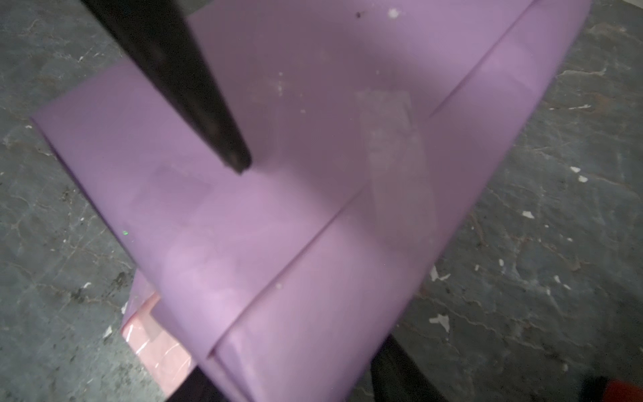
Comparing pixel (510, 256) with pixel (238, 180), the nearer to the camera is pixel (238, 180).
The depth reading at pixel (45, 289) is one hundred thirty-three millimetres.
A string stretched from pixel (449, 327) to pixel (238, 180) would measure one hundred thirty-seven millimetres.
